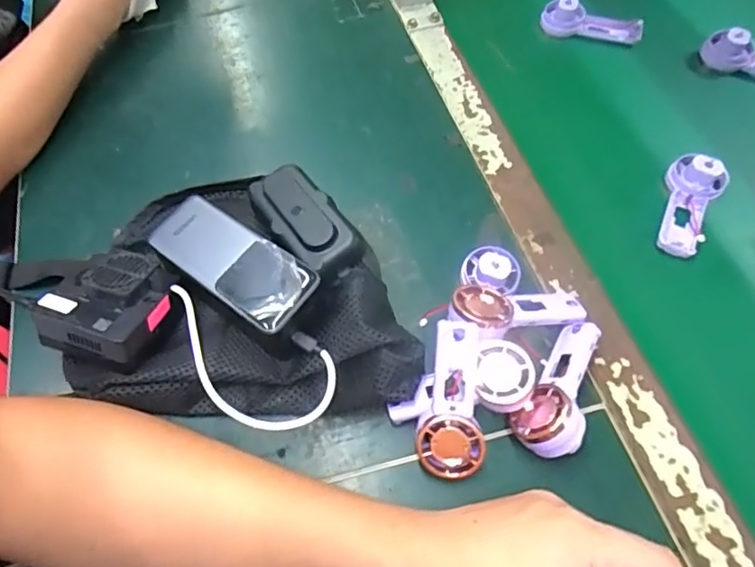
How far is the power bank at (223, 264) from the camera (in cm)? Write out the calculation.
Edge pixels: (169, 213), (297, 311)
Actual size ≈ 11.2 cm
Size in pixels = √((297 − 169)² + (311 − 213)²) = 161 px
Focal length ≈ 530 px
Distance = focal length × actual size / size in pixels = 530 × 11.2 / 161 = 36.9 cm
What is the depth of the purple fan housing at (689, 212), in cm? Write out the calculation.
Edge pixels: (707, 154), (665, 253)
Actual size ≈ 8.4 cm
Size in pixels = √((707 − 665)² + (253 − 154)²) = 108 px
Distance = focal length × actual size / size in pixels = 530 × 8.4 / 108 = 41.2 cm
